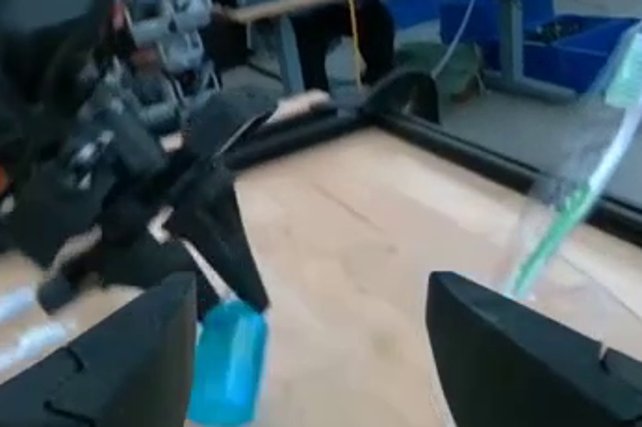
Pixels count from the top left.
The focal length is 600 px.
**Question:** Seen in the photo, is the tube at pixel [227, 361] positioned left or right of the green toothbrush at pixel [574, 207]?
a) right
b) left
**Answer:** b

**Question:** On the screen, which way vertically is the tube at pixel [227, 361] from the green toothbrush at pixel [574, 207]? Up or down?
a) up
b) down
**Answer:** b

